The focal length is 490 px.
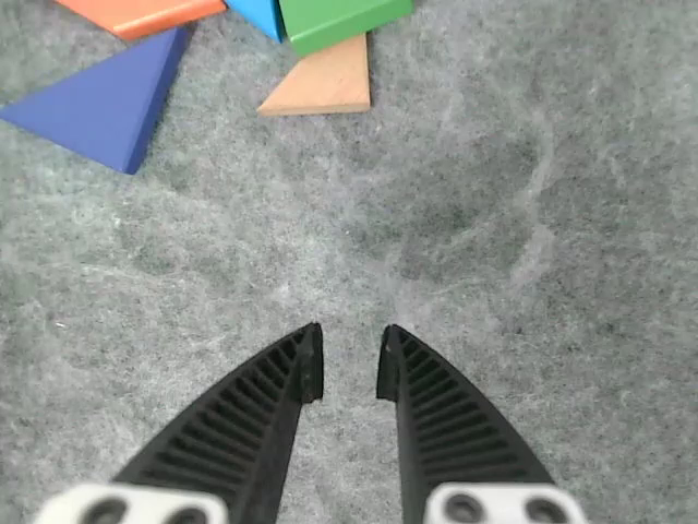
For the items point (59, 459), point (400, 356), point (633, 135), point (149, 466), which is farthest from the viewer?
point (59, 459)

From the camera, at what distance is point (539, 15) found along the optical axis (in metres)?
0.15

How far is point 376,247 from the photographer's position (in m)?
0.16

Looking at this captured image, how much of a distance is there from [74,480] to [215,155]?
0.13 metres

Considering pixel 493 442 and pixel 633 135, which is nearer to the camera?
pixel 493 442

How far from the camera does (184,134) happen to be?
0.16 meters

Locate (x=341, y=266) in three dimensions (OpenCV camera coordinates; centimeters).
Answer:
(-0.6, 0.2, 16.4)

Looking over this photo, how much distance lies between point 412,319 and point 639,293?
7.2 centimetres

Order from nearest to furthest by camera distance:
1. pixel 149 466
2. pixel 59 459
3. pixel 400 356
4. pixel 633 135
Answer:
1. pixel 149 466
2. pixel 400 356
3. pixel 633 135
4. pixel 59 459

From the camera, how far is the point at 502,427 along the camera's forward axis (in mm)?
89

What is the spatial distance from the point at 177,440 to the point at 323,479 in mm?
94

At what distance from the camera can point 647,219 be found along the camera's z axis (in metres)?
0.15

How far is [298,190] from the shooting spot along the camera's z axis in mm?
163

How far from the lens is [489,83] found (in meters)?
0.15

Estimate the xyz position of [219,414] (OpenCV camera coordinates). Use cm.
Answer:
(-2.8, 3.0, 9.9)

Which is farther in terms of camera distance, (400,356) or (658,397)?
(658,397)

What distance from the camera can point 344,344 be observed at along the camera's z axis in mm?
166

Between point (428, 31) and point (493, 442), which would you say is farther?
point (428, 31)

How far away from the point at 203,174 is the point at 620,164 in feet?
0.44

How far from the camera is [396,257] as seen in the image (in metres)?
0.16

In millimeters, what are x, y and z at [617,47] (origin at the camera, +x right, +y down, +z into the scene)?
(79, -66, 151)

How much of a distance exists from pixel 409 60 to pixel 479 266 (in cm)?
7.0
